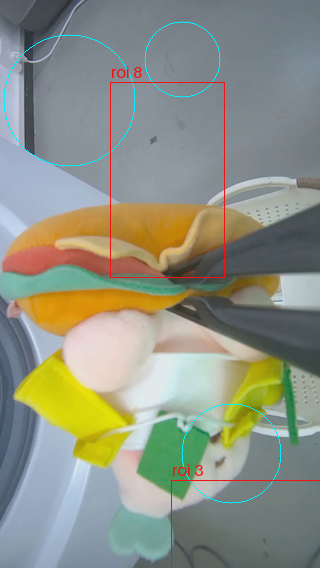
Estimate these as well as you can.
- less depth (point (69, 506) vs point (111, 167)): Point (69, 506).
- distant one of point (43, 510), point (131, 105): Point (131, 105).
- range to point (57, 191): 32 centimetres.
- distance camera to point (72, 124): 76 centimetres.
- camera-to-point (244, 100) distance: 44 centimetres.
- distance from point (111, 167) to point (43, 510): 75 centimetres.
